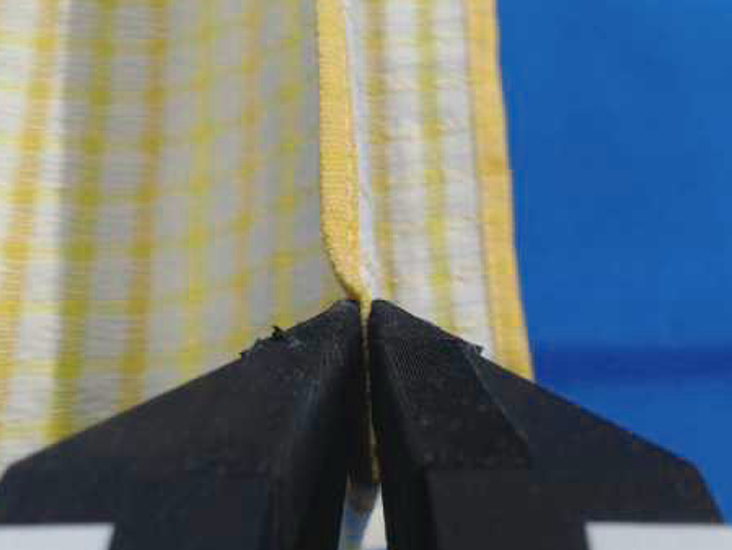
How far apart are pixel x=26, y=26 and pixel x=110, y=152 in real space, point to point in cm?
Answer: About 4 centimeters, straight-line.
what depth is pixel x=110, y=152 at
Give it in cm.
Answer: Maybe 24 centimeters.
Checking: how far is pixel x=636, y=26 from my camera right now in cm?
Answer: 28 centimeters or so.
